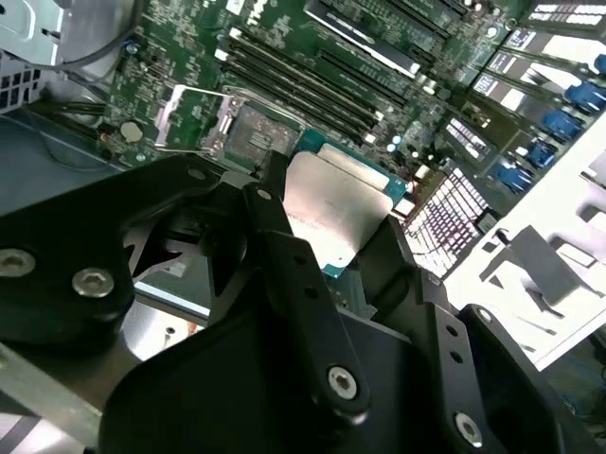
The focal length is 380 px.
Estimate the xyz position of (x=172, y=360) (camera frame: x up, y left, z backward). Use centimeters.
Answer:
(-2.3, 2.2, -6.3)

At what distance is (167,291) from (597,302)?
0.538m

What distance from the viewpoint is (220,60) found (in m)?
0.325

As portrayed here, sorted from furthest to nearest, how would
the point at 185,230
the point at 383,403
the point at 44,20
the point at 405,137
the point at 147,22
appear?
the point at 405,137, the point at 147,22, the point at 44,20, the point at 185,230, the point at 383,403

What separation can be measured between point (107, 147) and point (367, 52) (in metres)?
0.268

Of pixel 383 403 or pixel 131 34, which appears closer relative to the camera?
pixel 383 403

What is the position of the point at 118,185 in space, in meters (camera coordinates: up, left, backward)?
(0.009, 0.044, -0.089)

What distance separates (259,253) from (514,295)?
49.6 cm

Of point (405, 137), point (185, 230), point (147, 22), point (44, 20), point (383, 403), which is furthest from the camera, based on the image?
point (405, 137)

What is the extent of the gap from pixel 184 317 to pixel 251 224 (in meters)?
0.210

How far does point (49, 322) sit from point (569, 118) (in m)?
0.276

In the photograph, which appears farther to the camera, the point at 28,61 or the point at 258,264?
the point at 28,61

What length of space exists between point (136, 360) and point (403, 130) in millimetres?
338

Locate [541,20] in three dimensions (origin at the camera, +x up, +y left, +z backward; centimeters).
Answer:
(15.7, -18.4, -28.4)

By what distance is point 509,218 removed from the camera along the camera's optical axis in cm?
23.2

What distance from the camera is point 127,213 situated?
82mm

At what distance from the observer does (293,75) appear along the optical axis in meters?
0.331

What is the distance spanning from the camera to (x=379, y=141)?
1.191 ft

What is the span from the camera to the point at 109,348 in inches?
2.55

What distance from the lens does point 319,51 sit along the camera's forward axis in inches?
12.60

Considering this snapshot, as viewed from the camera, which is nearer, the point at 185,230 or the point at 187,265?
the point at 185,230

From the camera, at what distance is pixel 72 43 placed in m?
0.336

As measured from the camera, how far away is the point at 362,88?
33.7 cm
